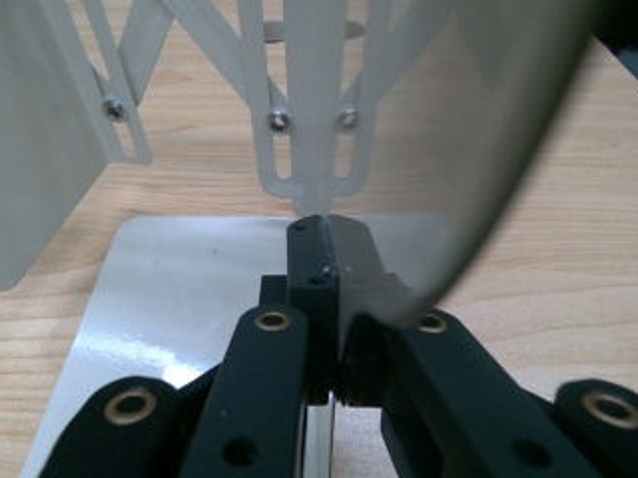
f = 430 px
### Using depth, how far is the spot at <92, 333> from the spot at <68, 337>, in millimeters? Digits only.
8

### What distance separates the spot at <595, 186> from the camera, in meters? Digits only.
0.214

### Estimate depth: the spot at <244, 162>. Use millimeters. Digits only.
225

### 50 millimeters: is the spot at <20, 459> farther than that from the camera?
yes

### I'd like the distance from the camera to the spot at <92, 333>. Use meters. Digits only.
0.152

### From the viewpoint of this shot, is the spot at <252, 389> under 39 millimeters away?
no

